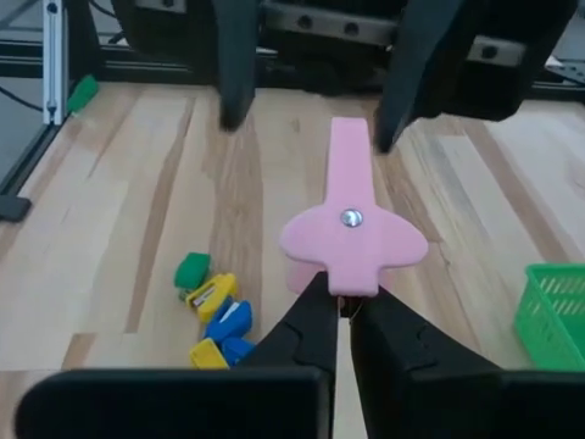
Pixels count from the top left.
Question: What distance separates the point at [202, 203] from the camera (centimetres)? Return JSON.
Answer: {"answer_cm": 39.0}

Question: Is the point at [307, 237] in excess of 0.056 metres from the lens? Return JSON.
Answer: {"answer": true}

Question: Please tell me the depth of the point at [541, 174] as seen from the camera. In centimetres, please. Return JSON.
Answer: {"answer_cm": 45.8}

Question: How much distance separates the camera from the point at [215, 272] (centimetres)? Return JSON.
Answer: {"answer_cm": 33.2}

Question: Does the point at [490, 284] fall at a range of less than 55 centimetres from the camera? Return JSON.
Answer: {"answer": true}

